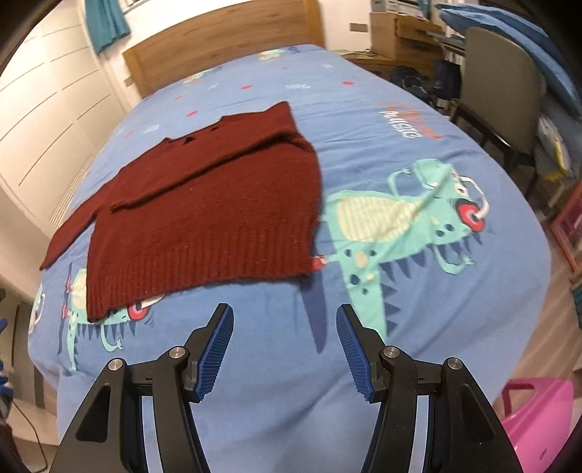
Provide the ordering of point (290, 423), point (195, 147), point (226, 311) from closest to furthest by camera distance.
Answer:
point (226, 311) < point (290, 423) < point (195, 147)

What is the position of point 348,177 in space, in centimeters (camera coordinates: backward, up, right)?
(-32.5, 11.0, 9.6)

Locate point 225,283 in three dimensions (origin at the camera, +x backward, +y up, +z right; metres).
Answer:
(-0.270, -0.042, -0.076)

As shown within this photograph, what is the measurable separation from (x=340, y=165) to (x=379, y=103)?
333 millimetres

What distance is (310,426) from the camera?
0.18m

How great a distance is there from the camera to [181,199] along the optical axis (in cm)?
34.5

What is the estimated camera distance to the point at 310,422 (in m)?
0.18

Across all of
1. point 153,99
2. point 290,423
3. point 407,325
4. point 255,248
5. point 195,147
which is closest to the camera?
point 290,423

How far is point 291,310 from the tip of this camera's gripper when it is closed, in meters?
0.12

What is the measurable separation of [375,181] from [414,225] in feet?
0.31

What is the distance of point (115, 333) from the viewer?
25.2cm

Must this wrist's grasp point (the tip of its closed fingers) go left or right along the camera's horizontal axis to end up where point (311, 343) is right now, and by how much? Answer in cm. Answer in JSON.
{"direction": "right", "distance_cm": 2.6}

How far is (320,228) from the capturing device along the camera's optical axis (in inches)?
11.37

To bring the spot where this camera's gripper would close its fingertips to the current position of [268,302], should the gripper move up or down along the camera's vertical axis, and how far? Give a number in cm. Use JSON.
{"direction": "down", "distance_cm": 2.5}

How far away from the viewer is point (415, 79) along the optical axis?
109.5cm

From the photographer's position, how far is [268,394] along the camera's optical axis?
0.20 meters

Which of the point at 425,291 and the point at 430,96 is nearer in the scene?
the point at 425,291

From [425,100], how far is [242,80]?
51.74 inches

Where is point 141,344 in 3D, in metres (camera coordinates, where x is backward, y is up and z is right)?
(-0.243, -0.132, -0.201)

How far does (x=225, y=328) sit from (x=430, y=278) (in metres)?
0.24

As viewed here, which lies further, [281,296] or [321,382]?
[281,296]

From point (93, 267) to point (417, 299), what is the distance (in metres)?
0.52

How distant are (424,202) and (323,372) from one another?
267 millimetres

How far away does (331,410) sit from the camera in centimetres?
18.2

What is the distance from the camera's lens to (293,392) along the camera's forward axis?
20.0 centimetres

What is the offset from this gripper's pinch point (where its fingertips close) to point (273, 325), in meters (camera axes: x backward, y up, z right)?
(-0.108, -0.048, -0.015)
